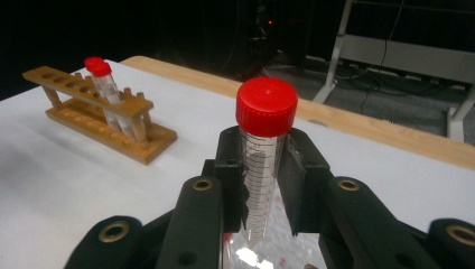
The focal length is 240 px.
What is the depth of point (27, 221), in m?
0.272
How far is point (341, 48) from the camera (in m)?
1.542
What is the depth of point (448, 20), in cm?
147.1
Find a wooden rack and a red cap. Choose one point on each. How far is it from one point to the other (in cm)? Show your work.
Wooden rack: at (77, 113), depth ≈ 41.3 cm
Red cap: at (268, 98), depth ≈ 6.9 cm
Gap in the image plane ≈ 28.2 cm
Depth gap = 41.3 − 6.9 = 34.4 cm
Distance = √(gap in the image plane² + depth gap²) = √(28.2² + 34.4²) = 44.5 cm
